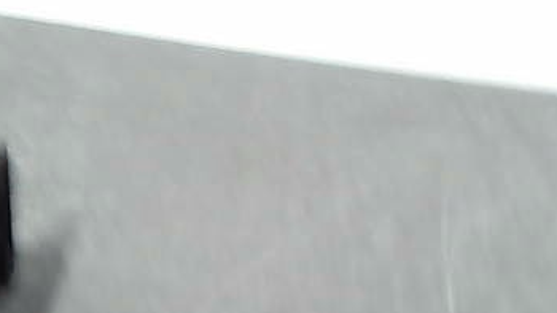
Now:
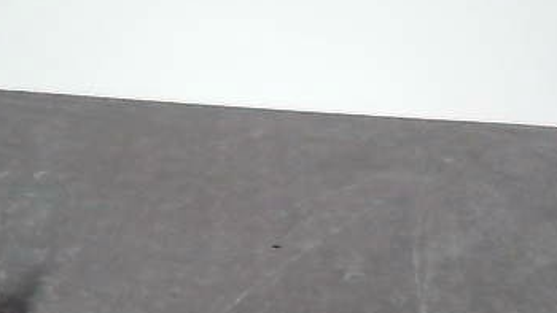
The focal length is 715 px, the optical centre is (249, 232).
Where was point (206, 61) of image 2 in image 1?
[244, 2]
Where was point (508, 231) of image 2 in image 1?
[538, 202]
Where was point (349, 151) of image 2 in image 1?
[383, 107]
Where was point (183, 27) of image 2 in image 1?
out of view
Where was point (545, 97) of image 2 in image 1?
out of view
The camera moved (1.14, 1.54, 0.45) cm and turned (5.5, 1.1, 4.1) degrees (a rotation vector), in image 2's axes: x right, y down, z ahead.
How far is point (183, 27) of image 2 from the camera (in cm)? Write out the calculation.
Match in image 1: out of view, so can't triangulate
Depth: about 68.7 cm
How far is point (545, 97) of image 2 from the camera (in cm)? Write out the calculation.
Match in image 1: out of view, so can't triangulate
Depth: about 73.6 cm
